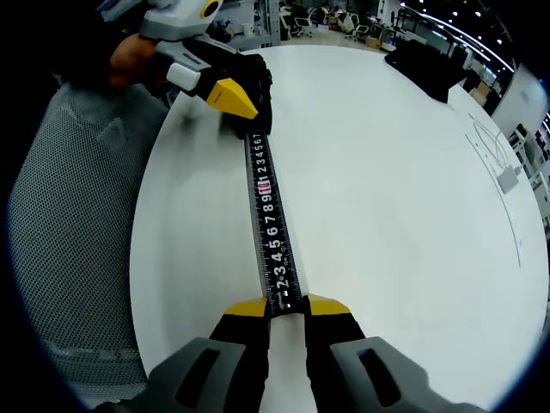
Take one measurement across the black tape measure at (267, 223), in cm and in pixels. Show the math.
True span ~ 2.4 cm
Edges: (253, 227), (284, 220)
Span in pixels = sqrt((284 - 253)**2 + (227 - 220)**2) = 32 px
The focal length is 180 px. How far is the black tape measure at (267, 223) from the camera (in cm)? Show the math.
Distance = focal length * true span / span in pixels = 180 * 2.4 / 32 = 13.5 cm
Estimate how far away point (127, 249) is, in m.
0.15
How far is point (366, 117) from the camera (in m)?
0.21
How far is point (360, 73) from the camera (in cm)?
27.6
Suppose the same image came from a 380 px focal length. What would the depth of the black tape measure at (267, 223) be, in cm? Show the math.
Distance = focal length * true span / span in pixels = 380 * 2.4 / 32 = 28.5 cm
